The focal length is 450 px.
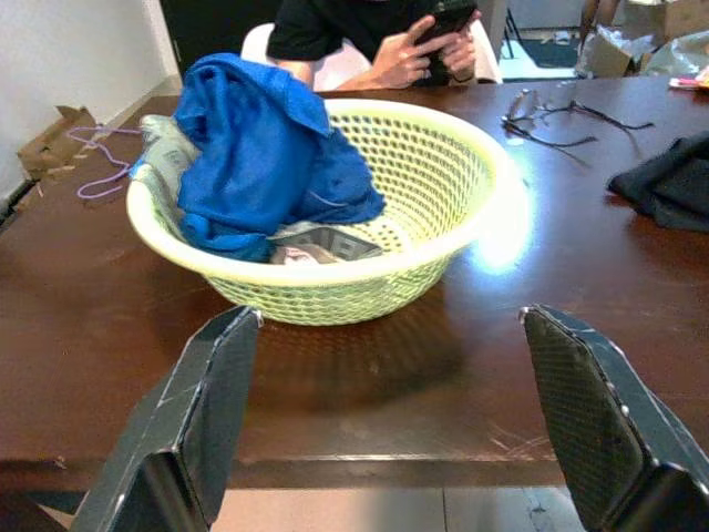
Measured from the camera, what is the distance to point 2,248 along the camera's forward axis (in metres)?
0.439

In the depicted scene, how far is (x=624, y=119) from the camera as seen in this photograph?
620 millimetres

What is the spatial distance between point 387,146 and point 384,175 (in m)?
0.030

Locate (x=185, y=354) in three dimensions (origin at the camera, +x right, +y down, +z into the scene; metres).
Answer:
(-0.032, 0.017, 0.084)

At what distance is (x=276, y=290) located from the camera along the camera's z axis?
0.291 meters

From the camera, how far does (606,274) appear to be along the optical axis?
1.212 ft

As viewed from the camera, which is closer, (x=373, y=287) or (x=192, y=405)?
(x=192, y=405)

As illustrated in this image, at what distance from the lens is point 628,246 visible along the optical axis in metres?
0.398

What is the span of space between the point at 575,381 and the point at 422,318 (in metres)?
0.251

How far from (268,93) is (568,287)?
0.984 ft

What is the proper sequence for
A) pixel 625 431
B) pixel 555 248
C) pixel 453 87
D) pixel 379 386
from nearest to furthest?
pixel 625 431
pixel 379 386
pixel 555 248
pixel 453 87

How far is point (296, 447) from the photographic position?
0.260 meters

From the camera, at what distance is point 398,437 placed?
0.263 m

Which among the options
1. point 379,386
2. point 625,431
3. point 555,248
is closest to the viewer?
point 625,431

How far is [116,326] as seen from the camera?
346mm

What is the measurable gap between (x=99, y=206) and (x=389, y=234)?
12.68 inches

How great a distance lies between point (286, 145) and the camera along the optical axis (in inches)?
15.54

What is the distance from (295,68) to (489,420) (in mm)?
862

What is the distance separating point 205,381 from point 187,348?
11 mm

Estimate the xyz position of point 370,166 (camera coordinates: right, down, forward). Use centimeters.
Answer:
(1.5, -10.4, 48.9)

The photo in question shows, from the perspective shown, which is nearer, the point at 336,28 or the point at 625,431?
the point at 625,431

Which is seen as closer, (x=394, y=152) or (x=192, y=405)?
(x=192, y=405)

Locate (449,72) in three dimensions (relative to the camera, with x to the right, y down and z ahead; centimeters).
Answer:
(16.4, -33.8, 79.7)
